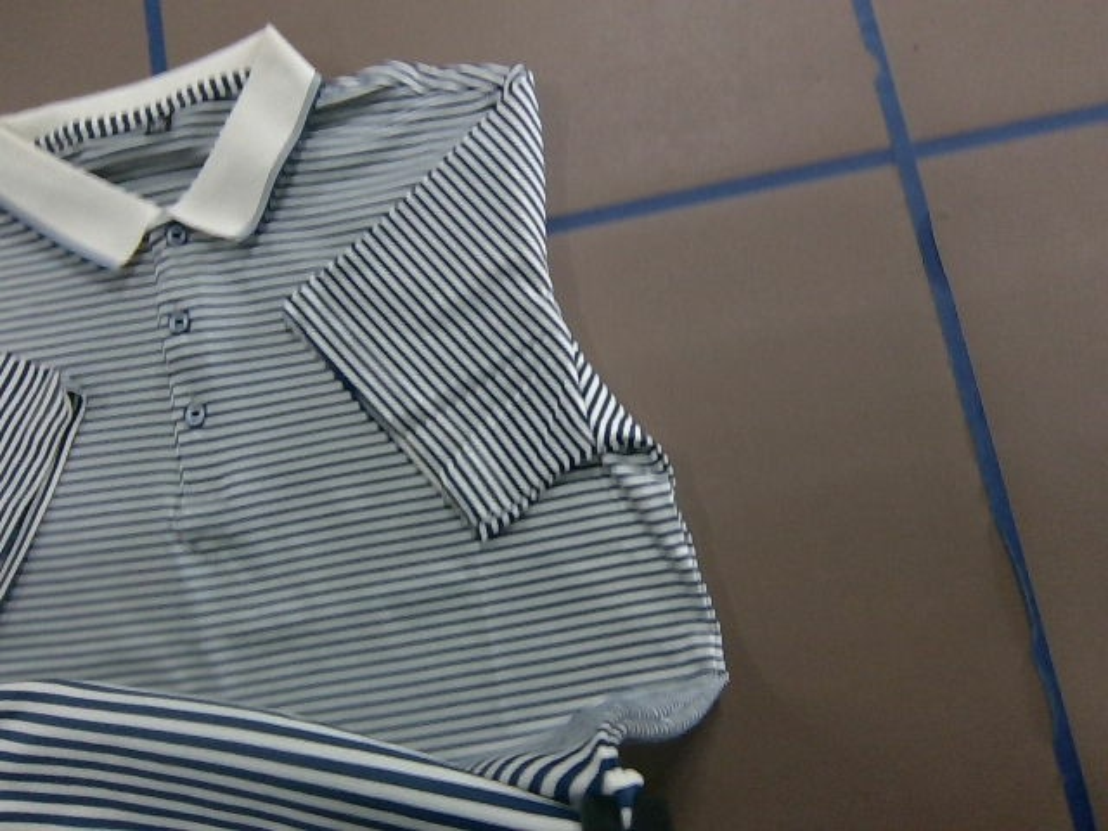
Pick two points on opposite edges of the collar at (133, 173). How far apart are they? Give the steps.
Physical size ≈ 17.7 cm
Opposite edges: (14, 214), (306, 115)
Size in the image = √((306 - 14)² + (214 - 115)²) = 308 px
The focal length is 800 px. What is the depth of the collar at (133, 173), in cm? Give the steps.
Depth = focal length × physical size / size in the image = 800 × 17.7 / 308 = 46.0 cm
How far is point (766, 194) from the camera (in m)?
0.427
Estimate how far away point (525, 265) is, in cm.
41.8
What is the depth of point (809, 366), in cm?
41.0
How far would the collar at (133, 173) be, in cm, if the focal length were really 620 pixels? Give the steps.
Depth = focal length × physical size / size in the image = 620 × 17.7 / 308 = 35.6 cm
